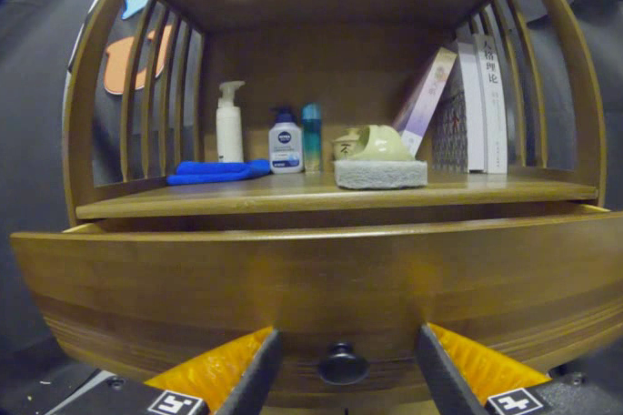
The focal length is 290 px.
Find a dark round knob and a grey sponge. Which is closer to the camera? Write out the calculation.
Dark round knob: at (343, 369), depth ≈ 13.1 cm
Grey sponge: at (379, 176), depth ≈ 22.2 cm
Compare the depths: 13.1 < 22.2
Answer: dark round knob
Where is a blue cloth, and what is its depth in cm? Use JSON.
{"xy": [193, 173], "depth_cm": 40.3}
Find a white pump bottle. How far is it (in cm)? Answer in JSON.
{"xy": [229, 139], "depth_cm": 45.7}
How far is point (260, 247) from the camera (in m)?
0.13
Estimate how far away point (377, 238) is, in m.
0.13
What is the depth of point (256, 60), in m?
0.49
